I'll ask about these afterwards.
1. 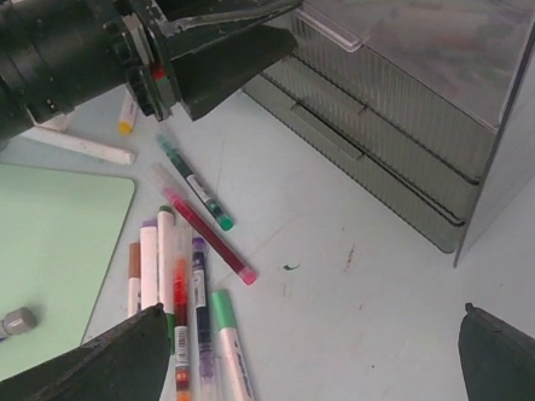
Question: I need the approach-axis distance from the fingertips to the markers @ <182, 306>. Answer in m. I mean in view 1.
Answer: 0.14 meters

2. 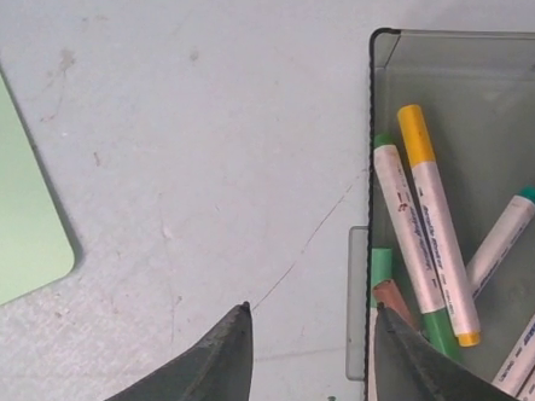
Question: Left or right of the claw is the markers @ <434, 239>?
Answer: Right

